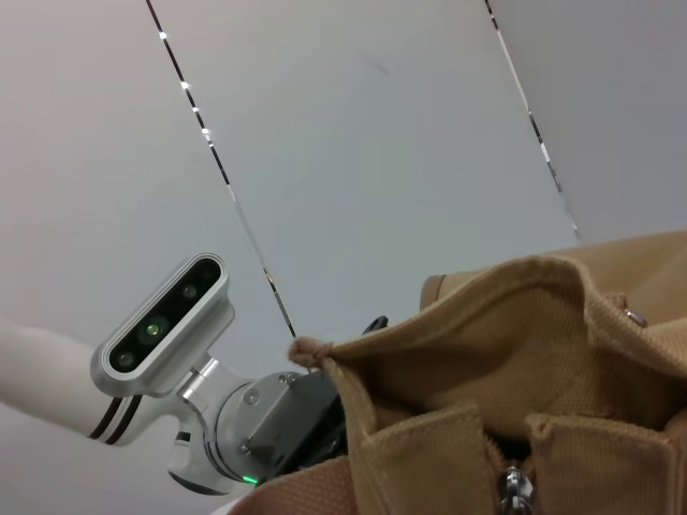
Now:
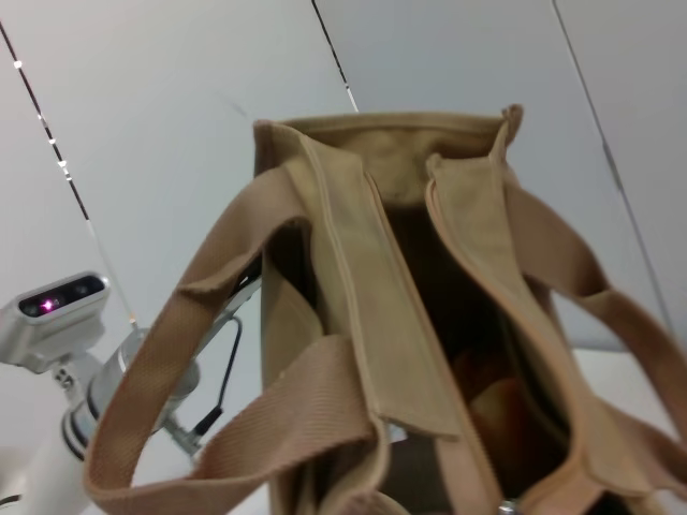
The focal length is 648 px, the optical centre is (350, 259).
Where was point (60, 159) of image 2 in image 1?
[202, 126]
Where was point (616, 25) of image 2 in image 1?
out of view
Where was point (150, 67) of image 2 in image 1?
[289, 25]
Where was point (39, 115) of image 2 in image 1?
[182, 83]
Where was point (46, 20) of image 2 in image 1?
out of view
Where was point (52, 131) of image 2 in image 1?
[194, 100]
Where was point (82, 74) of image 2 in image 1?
[222, 37]
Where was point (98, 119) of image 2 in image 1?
[238, 84]
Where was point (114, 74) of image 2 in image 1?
[253, 35]
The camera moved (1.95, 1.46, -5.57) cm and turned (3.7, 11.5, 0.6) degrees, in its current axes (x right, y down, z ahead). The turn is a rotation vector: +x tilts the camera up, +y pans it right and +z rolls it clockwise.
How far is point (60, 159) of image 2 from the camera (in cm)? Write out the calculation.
In image 1: (202, 126)
Lens distortion: small
With the camera's turn undone = (202, 126) rotated by (-3.7, -11.5, -0.6) degrees = (58, 164)
Disparity in y = 164 - 159 = 5 px, too small to triangulate
Depth ≈ 78.7 cm
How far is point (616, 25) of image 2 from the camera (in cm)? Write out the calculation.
In image 1: out of view, so can't triangulate
Depth ≈ 62.0 cm
